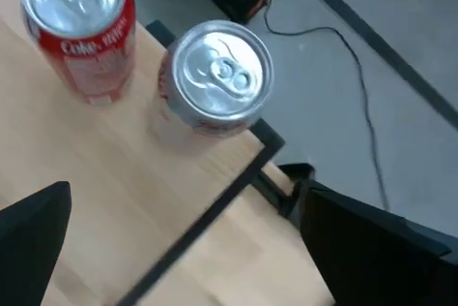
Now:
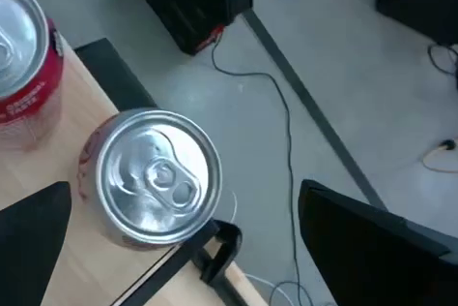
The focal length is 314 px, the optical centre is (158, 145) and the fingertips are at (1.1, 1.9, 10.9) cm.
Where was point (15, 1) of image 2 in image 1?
out of view
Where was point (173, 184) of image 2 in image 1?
[233, 75]
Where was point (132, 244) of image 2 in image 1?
[207, 127]
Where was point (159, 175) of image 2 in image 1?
[221, 70]
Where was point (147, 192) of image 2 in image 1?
[214, 84]
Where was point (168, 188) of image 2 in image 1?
[229, 78]
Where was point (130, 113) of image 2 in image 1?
[193, 29]
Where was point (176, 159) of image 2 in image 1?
[233, 57]
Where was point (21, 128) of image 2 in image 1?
[112, 62]
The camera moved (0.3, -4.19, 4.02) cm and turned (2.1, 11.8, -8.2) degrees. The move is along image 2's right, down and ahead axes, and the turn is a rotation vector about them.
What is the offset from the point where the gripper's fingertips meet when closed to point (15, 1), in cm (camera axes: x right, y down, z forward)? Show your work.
In image 1: out of view, so can't triangulate
Estimated depth ≈ 11.8 cm
Right of the camera = (x − centre x) × depth / focal length = (15 − 158) × 11.8 / 314 = -5.4 cm
Down from the camera = (y − centre y) × depth / focal length = (1 − 145) × 11.8 / 314 = -5.4 cm
From the fingertips = (right, down, depth) − fingertips = (-5.4, -5.4, 11.8) − (1.1, 1.9, 10.9) = (-6.5, -7.3, 0.9) cm
Between the fingers? no
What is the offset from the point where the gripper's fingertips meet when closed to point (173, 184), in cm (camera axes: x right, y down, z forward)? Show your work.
In image 1: (233, 75)
Lens distortion: small
With the camera's turn undone = (233, 75) rotated by (-2.1, -11.8, 8.2) degrees = (175, 95)
Parallax in y = 95 − 184 = -89 px
Pixels from centre = 95 − 145 = -50 px
Depth = (focal length × move down − pixels from centre × move ahead) / parallax = (314 × (-4.19) − (-50) × 4.02) / (-89) = (-1315.66 − (-201)) / (-89) = -1114.66 / (-89) = 12.5 cm
Right of the camera = (x − centre x) × depth / focal length = (173 − 158) × 12.5 / 314 = 0.6 cm
Down from the camera = (y − centre y) × depth / focal length = (184 − 145) × 12.5 / 314 = 1.6 cm
From the fingertips = (right, down, depth) − fingertips = (0.6, 1.6, 12.5) − (1.1, 1.9, 10.9) = (-0.5, -0.3, 1.6) cm
Between the fingers? no
